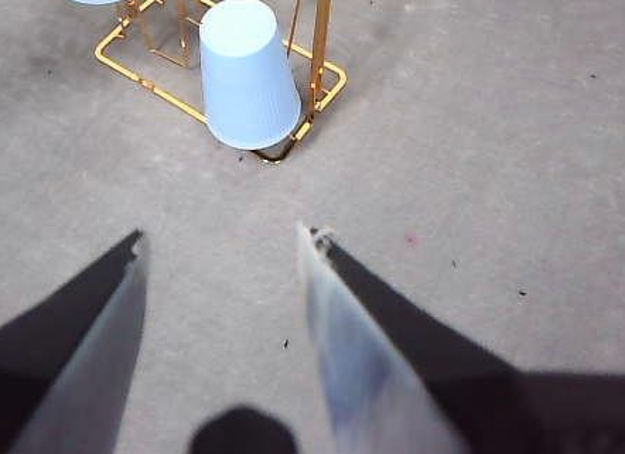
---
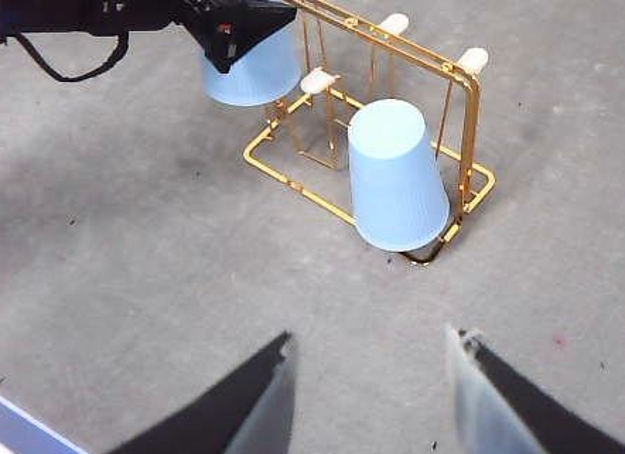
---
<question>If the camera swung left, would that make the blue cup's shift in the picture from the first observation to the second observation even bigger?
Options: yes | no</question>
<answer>yes</answer>
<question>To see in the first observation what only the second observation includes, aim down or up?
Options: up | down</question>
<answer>up</answer>
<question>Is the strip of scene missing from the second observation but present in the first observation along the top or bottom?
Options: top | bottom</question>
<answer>bottom</answer>
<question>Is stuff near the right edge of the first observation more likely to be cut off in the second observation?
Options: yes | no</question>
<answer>yes</answer>
